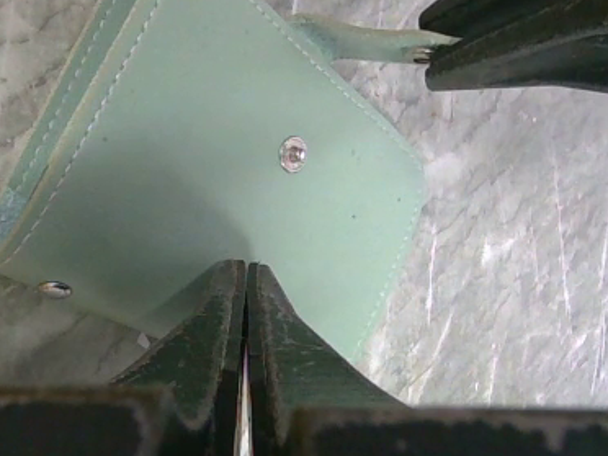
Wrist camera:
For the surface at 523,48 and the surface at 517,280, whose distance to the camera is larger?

The surface at 517,280.

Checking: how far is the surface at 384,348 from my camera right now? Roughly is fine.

217 millimetres.

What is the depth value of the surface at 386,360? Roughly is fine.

219 millimetres.

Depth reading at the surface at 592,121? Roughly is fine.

299 millimetres.

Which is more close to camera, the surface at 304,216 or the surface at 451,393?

The surface at 304,216.

